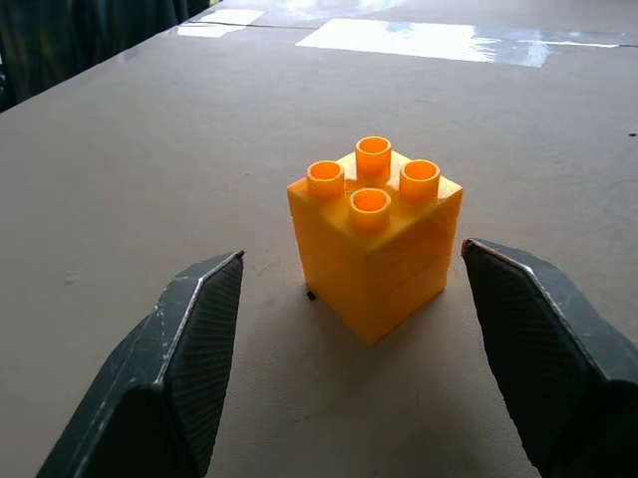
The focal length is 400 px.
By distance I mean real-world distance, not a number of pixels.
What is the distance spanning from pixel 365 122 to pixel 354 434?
17.0 centimetres

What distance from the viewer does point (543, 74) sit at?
24.7 centimetres

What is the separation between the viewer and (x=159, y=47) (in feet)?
1.260

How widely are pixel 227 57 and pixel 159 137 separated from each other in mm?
140

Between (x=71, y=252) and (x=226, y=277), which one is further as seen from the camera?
(x=71, y=252)

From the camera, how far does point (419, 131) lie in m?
0.207

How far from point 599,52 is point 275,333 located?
294 millimetres

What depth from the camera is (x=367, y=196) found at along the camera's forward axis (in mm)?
97

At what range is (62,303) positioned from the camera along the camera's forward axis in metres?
0.138

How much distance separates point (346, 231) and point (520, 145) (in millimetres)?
135

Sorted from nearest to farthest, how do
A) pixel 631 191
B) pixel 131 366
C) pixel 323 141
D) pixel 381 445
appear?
pixel 131 366
pixel 381 445
pixel 631 191
pixel 323 141

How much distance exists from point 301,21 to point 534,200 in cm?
32.5

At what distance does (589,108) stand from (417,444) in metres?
0.205

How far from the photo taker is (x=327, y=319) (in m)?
0.123

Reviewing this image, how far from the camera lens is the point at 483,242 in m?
0.100

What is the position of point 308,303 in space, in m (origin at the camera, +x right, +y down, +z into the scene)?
(-0.003, 0.020, 0.128)

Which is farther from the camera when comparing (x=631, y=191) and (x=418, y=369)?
(x=631, y=191)

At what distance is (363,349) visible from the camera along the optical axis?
11.4 cm

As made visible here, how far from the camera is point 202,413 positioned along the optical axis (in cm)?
6.8

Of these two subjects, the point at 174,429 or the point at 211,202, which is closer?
the point at 174,429

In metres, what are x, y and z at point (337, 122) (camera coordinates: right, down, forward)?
(0.011, -0.067, 0.224)

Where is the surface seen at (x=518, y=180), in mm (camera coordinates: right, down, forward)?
(85, -26, 167)

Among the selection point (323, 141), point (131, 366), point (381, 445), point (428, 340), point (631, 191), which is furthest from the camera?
point (323, 141)
